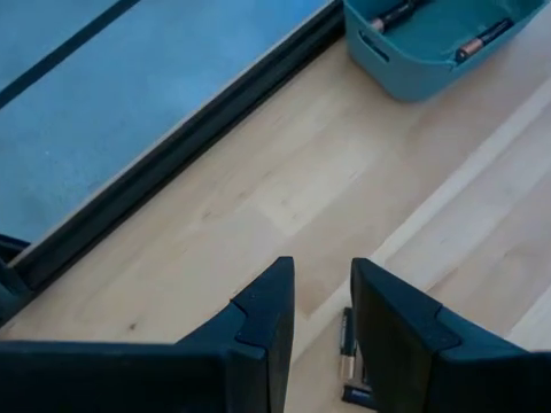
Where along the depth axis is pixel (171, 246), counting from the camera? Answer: 10.7 in
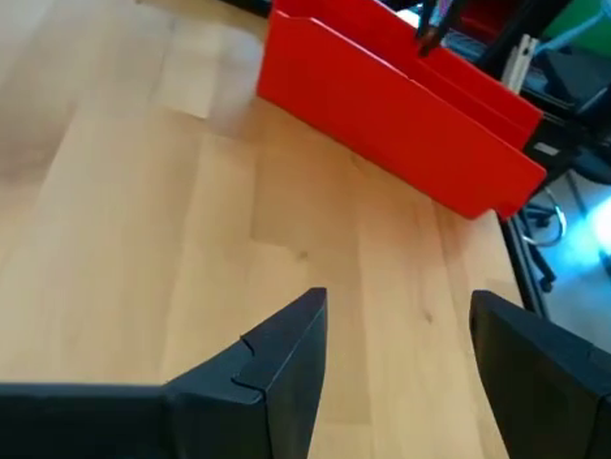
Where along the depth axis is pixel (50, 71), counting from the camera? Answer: 13.6 in
